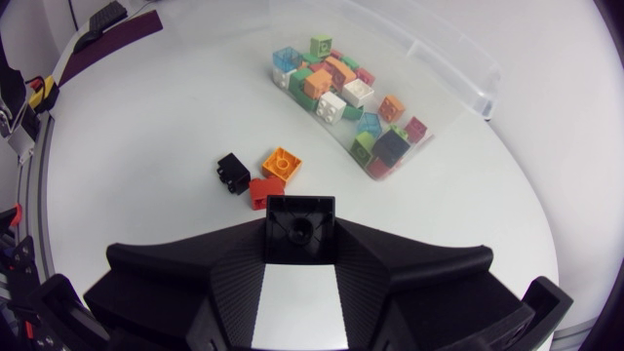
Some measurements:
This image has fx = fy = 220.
**i need the depth for the orange brick at <283, 163>**
9.5 in.

**At what distance from the camera does the black brick at <232, 173> appear?**
8.3 in.

**How far does the surface at <210, 154> lie from the point of view of this shot?**
9.9 in.

**Which object, the surface at <150, 146> or the surface at <261, 322>, has more distance to the camera?**
The surface at <150, 146>.

**Find the real distance, not the image one, between the black brick at <232, 173> and the orange brick at <283, 163>.**
2.3 in.

**Give me the depth of the surface at <348, 51>.**
7.2 in.

**i need the depth for the surface at <167, 296>**
1.2 in.

**quick check: the surface at <155, 54> or the surface at <342, 60> closer to cam?**
The surface at <342, 60>.

